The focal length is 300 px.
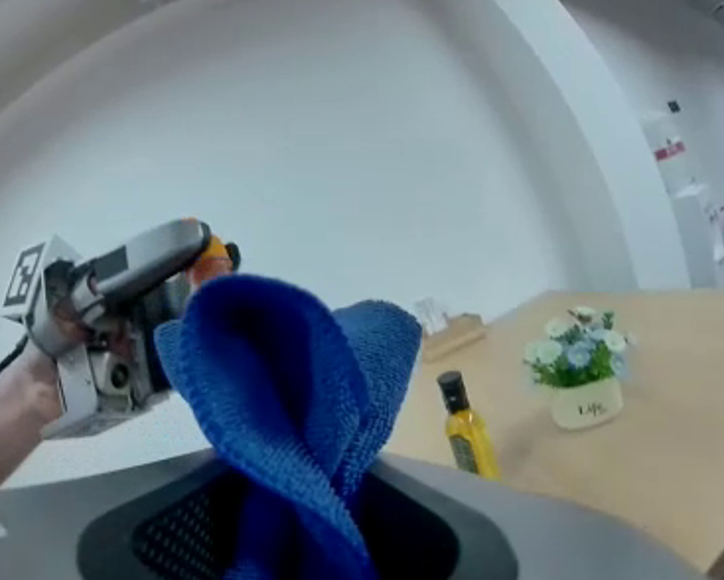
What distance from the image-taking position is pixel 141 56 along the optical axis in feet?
2.948

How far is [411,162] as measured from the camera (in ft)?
3.671

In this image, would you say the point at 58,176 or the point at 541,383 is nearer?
the point at 541,383

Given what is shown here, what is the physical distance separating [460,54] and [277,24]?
85.2 cm

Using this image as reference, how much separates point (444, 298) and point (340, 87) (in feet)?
3.031

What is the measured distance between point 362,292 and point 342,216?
0.926 ft

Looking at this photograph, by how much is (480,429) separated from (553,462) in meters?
0.153

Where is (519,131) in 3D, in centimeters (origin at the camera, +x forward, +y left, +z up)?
(125.4, -74.5, 71.9)

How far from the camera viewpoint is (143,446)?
811 mm

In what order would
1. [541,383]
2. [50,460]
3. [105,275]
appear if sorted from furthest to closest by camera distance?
[50,460] → [541,383] → [105,275]

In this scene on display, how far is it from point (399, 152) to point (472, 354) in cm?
77.2

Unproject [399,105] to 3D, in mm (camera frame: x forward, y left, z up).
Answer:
(1127, -175, 747)

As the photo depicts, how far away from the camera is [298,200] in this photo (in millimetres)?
1017

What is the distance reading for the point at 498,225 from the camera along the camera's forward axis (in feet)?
3.901

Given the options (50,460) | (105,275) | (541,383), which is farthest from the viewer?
(50,460)

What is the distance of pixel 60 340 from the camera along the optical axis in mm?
126

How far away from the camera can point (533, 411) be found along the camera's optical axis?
0.535 m

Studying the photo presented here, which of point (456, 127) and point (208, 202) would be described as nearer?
point (208, 202)

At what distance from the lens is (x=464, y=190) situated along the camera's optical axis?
45.79 inches

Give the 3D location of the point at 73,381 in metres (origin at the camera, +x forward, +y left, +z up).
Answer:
(0.129, 0.181, -0.059)

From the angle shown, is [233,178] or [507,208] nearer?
[233,178]

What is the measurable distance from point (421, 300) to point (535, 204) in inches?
28.12

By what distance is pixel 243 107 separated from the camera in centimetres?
99.0
